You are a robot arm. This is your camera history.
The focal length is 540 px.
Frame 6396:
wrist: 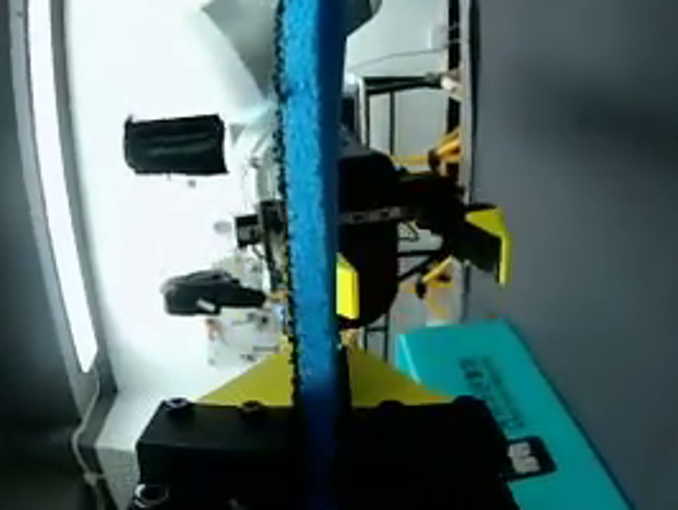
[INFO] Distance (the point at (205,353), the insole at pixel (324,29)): 3.90m
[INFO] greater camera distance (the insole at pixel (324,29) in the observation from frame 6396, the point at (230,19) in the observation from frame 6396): the point at (230,19) in the observation from frame 6396
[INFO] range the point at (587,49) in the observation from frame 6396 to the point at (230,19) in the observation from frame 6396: 0.34m
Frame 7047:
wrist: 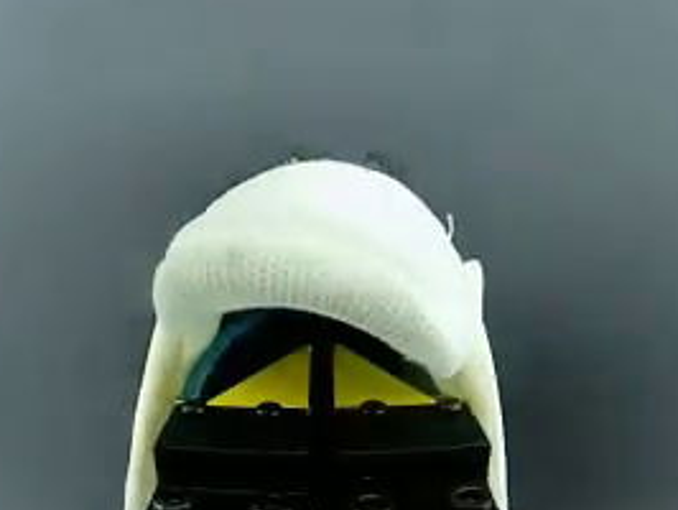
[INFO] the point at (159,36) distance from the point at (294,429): 0.17m
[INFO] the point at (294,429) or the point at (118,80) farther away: the point at (118,80)
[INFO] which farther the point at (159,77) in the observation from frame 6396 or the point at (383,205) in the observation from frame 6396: the point at (159,77) in the observation from frame 6396
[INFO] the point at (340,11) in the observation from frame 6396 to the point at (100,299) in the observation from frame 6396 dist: 3.92m
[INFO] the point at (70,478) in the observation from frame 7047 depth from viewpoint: 0.18m
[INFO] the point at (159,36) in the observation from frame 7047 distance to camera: 0.20m
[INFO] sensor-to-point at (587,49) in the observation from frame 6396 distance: 0.46m
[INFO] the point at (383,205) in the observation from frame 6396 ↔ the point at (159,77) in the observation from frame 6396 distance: 3.03m
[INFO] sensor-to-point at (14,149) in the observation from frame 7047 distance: 0.19m
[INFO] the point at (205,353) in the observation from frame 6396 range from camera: 3.77m
